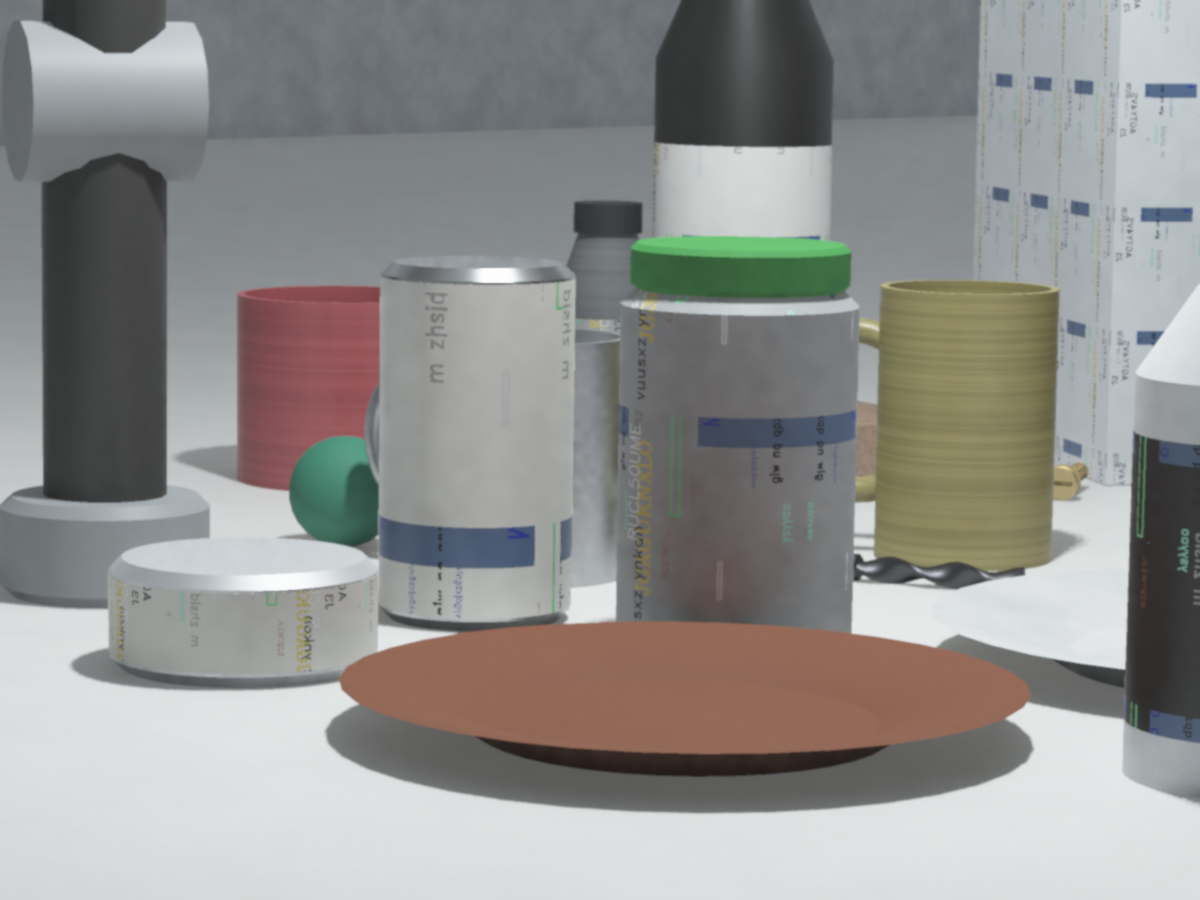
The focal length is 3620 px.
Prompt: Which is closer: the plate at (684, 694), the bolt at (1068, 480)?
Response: The plate

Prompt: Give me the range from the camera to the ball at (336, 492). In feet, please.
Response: ~4.5 ft

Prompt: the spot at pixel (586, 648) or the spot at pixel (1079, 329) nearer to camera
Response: The spot at pixel (586, 648)

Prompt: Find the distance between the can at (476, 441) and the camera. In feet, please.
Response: ~3.9 ft

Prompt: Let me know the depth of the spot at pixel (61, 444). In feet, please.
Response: ~4.1 ft

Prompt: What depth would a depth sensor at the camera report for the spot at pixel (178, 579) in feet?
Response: ~3.6 ft

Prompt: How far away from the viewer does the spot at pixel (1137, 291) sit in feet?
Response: ~5.2 ft

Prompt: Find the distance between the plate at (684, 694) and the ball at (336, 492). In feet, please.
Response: ~1.0 ft

